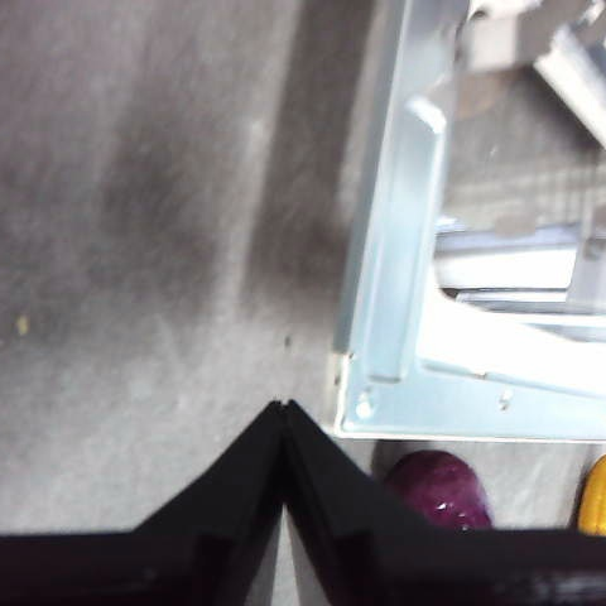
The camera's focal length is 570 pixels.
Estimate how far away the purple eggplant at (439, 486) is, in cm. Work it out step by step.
True size ≈ 4.3 cm
Edges: (399, 459), (492, 522)
Size in pixels = √((492 - 399)² + (522 - 459)²) = 112 px
Distance from the camera = focal length · true size / size in pixels = 570 · 4.3 / 112 = 21.9 cm
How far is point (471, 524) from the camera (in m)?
0.21
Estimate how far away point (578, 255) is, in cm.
33.8
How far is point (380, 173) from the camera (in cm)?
13.7
